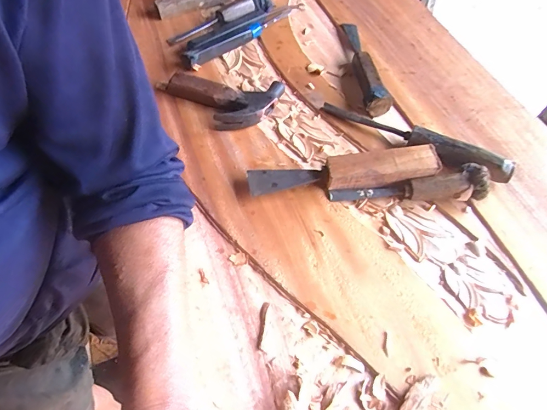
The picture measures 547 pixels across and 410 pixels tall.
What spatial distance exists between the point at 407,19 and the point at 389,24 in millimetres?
41

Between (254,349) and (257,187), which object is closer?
(254,349)

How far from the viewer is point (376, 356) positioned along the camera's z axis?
1.094 ft

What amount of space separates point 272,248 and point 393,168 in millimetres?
167

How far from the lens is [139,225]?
0.300 m

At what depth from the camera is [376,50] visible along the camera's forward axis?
0.580m

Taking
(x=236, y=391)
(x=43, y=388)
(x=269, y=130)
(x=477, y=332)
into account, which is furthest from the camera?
(x=43, y=388)

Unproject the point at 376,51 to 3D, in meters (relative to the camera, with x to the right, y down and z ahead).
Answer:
(0.167, -0.248, 0.579)

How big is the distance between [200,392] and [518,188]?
0.440 m

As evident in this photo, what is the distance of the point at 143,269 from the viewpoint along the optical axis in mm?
294

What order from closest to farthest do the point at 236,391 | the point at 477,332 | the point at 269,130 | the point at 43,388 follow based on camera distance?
the point at 236,391, the point at 477,332, the point at 269,130, the point at 43,388

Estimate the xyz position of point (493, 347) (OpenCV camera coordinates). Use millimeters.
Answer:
(212, 137, 344)

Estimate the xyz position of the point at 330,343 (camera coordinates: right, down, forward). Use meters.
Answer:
(0.054, 0.132, 0.339)

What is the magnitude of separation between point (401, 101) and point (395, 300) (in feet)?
0.984

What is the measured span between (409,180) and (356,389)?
0.234 m

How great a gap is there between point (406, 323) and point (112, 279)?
0.276 metres

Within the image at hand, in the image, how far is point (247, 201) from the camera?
0.414 m

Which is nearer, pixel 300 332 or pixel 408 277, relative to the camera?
pixel 300 332

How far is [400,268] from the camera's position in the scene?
38.3 cm

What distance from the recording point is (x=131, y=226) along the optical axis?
299mm

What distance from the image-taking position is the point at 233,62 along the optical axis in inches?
21.68

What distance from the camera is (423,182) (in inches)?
16.50

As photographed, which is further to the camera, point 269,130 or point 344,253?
point 269,130
